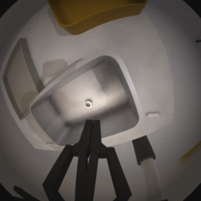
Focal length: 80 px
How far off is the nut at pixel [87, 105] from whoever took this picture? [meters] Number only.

0.183

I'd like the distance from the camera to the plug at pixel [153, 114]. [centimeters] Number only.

17.4

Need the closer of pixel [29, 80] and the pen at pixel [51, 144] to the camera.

pixel [29, 80]

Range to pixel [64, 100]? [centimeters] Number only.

18.8

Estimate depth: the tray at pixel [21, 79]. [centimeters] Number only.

17.7

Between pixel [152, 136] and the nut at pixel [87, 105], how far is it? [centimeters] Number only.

170.3

